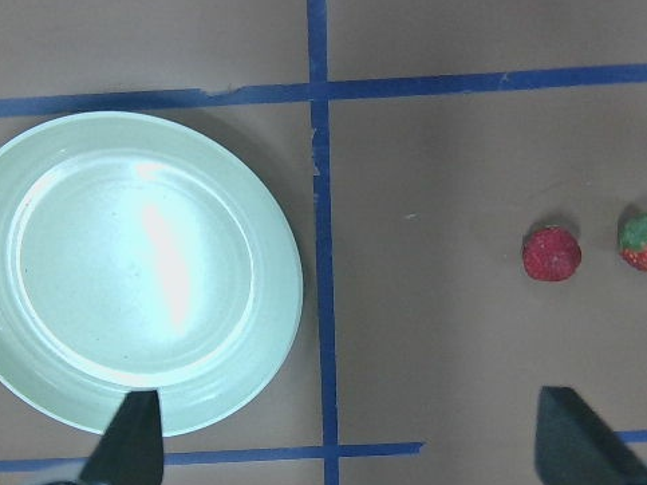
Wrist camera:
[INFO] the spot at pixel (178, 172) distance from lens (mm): 341
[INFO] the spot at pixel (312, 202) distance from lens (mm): 358
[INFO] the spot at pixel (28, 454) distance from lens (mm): 411
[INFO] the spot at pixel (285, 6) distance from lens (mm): 322
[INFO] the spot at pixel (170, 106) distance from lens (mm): 337
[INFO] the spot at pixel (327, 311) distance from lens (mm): 382
